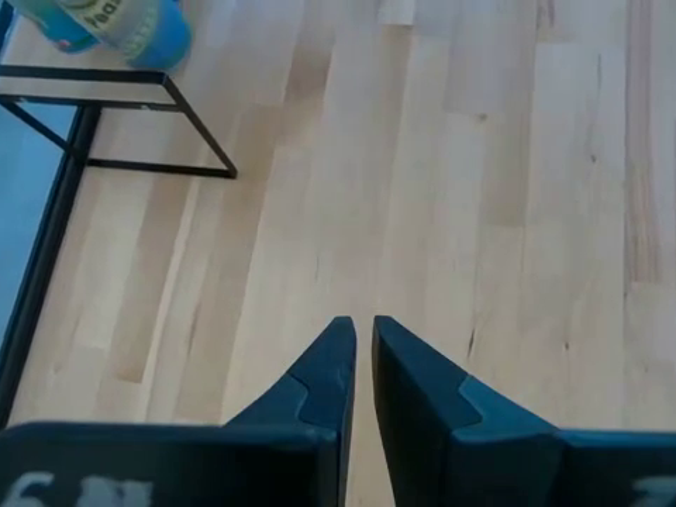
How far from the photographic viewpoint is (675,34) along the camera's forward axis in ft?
1.697

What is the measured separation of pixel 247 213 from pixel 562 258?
336 millimetres

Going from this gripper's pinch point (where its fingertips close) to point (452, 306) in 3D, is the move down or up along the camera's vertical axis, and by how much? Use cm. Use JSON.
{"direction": "down", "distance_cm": 3.3}

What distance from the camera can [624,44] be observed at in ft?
1.707

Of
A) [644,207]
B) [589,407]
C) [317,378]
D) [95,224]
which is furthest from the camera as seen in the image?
[95,224]

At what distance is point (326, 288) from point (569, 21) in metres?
0.416

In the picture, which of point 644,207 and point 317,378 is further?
point 644,207

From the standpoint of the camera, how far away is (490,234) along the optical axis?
0.479 m

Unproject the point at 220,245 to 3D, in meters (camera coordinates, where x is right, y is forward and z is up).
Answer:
(-0.133, 0.508, 0.009)

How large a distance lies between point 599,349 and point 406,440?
43.5 cm

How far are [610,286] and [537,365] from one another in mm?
107

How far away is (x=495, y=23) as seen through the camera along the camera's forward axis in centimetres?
54.5

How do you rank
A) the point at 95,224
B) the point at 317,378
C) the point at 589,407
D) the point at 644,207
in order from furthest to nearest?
the point at 95,224
the point at 644,207
the point at 589,407
the point at 317,378

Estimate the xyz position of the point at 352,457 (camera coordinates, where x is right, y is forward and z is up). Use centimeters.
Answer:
(1.4, 43.6, -19.6)

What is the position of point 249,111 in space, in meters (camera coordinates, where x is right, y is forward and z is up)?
(-0.108, 0.551, 0.172)

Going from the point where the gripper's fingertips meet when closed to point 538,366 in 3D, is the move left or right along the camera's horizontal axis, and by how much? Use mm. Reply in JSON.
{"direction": "right", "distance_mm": 185}

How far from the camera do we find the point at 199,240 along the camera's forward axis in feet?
1.684

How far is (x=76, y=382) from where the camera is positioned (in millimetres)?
483

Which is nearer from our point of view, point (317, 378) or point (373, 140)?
point (317, 378)

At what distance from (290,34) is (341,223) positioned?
0.262 m

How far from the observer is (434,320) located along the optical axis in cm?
46.2

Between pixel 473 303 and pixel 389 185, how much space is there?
155mm

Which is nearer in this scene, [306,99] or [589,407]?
[589,407]

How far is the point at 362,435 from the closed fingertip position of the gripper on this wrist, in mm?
366

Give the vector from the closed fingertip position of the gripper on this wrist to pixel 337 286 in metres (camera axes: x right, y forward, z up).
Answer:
(-0.007, 0.372, -0.015)

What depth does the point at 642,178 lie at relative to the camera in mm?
478

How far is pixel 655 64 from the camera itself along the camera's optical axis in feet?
1.674
